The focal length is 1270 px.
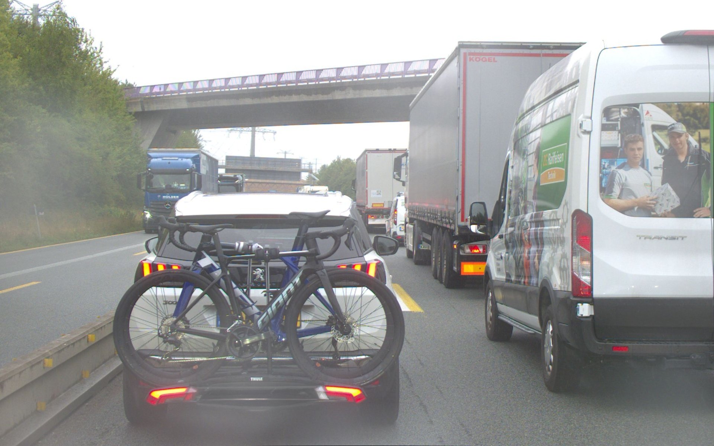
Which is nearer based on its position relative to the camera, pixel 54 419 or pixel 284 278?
pixel 284 278

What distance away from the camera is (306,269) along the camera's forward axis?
7250mm

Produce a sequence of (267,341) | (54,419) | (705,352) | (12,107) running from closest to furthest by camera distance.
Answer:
(267,341) → (54,419) → (705,352) → (12,107)

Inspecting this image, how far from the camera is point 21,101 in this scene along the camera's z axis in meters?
53.8

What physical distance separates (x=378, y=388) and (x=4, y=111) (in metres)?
48.4

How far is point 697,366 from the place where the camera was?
891 cm

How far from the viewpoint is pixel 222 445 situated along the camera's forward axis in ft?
23.0

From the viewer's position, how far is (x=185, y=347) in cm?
709

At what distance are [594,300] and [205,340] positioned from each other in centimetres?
324

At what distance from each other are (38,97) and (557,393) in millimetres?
48037

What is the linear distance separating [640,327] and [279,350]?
2.86 metres

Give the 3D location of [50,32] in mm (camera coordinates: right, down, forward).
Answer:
(-15436, -9394, 64682)

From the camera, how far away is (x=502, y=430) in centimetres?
851

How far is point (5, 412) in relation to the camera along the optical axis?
686 centimetres

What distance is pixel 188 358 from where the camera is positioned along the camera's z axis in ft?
23.7

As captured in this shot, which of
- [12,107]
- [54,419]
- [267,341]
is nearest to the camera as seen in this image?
[267,341]

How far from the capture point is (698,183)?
8.99 metres

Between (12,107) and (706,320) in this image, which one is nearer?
(706,320)

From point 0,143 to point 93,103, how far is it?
89.8 ft

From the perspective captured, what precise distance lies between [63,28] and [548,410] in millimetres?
58733

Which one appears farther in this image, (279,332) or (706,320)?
(706,320)

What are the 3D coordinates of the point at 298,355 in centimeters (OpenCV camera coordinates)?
(-32, 76, 714)

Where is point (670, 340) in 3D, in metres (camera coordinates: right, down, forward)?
(2.21, 0.85, 8.93)
